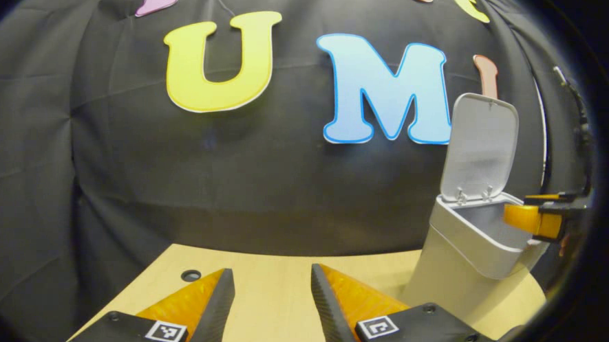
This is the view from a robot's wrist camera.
depth of the spot at pixel [283, 223] (millimeters) = 571
the spot at pixel [428, 49]/the spot at pixel [102, 286] closer to camera = spot at pixel [428, 49]
true distance the spot at pixel [206, 110] to the spot at pixel [428, 49] (millimeters) = 661
the spot at pixel [128, 178] observed depth (millimeters) = 547
the spot at pixel [82, 147] camera range (millimeters) = 522
the spot at pixel [206, 110] distance to camera (millimeters) = 504
